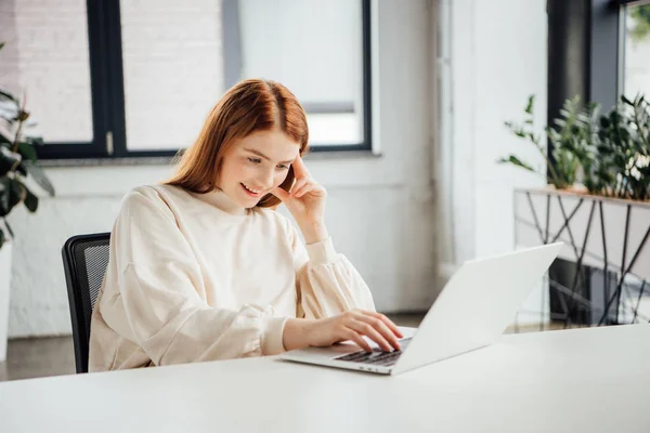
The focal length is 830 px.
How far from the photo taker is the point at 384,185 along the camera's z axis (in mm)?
4633

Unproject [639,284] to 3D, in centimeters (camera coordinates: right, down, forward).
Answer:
(140, 30, 368)

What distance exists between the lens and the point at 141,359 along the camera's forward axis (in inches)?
59.0

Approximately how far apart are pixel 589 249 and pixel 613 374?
1.99m

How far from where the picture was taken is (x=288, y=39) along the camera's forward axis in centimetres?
454

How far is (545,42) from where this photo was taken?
4238mm

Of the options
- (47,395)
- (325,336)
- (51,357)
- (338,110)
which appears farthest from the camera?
(338,110)

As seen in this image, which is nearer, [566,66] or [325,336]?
[325,336]

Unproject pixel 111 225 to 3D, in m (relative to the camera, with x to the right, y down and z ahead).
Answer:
(-1.12, 0.05, 4.33)

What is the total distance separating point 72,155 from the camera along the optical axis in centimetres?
435

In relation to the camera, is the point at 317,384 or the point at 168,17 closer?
the point at 317,384

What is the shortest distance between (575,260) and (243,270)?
1959 millimetres

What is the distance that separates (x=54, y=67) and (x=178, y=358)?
3.28 m

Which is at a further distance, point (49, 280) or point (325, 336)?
point (49, 280)

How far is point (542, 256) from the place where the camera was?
4.39 feet

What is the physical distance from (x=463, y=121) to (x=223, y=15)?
1.40m

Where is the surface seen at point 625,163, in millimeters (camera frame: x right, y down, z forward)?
(1050, -184, 2893)

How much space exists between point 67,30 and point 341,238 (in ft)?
5.98

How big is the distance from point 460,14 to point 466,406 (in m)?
3.55

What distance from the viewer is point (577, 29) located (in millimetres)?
3916

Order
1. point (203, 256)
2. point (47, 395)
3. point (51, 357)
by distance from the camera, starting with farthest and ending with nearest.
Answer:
point (51, 357)
point (203, 256)
point (47, 395)

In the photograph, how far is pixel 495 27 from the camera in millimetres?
4227

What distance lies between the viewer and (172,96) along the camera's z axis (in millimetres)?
4457
